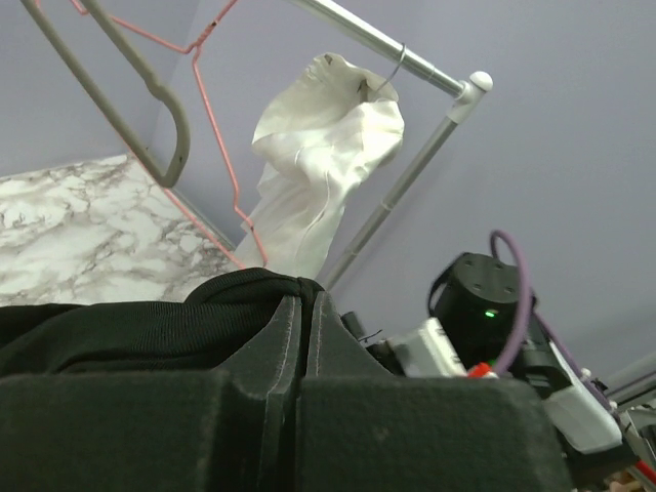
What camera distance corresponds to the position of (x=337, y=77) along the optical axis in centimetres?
48.7

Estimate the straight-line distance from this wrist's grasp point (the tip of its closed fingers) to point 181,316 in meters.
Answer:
0.050

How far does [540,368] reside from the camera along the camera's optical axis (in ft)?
1.146

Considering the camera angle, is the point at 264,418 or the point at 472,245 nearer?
the point at 264,418

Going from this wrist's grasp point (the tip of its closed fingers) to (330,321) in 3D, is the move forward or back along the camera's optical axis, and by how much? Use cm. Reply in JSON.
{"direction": "back", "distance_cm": 4.1}

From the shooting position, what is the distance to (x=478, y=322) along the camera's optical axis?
32.2cm

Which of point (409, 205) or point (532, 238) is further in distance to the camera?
point (409, 205)

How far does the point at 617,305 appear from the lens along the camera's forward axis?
0.636 meters

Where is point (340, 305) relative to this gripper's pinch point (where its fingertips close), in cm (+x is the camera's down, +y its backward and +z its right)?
(10.3, -74.0, 2.9)

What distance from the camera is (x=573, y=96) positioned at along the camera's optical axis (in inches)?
22.31

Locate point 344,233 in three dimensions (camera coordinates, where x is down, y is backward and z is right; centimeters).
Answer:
(-3.6, -81.6, 2.9)

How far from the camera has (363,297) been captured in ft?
2.803

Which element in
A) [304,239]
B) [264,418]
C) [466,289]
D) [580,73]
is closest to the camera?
[264,418]

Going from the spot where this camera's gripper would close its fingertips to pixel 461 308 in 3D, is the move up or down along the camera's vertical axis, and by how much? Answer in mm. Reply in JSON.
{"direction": "down", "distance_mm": 27}

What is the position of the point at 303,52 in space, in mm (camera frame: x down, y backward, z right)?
(-361, -727, -49)

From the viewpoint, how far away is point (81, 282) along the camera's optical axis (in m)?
0.654

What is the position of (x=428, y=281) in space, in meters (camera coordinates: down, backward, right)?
(0.058, -0.772, 0.189)

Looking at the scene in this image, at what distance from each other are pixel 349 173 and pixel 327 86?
0.180m

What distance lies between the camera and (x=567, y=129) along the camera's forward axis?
22.97 inches

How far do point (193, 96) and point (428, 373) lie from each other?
32.44 inches

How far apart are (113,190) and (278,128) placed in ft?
1.650

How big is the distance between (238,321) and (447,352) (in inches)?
6.03

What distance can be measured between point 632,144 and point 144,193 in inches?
34.71

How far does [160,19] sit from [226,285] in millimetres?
786

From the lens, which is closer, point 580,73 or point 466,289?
point 466,289

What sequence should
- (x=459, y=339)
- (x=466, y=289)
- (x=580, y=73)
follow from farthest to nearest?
(x=580, y=73) > (x=459, y=339) > (x=466, y=289)

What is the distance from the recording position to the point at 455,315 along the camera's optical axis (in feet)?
1.085
